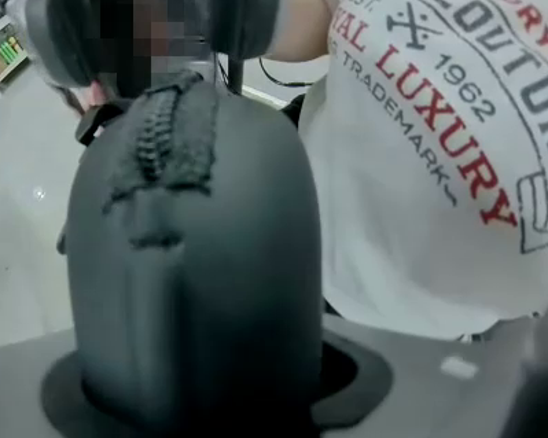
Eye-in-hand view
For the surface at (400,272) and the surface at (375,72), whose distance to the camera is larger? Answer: I'd go with the surface at (400,272).
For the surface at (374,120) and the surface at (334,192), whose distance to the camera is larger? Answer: I'd go with the surface at (334,192).
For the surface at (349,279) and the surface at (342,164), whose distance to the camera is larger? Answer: I'd go with the surface at (349,279).
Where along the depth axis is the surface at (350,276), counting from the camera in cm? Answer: That's 26.6 centimetres.
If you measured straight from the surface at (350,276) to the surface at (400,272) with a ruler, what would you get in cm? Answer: Straight line: 7.0 centimetres.
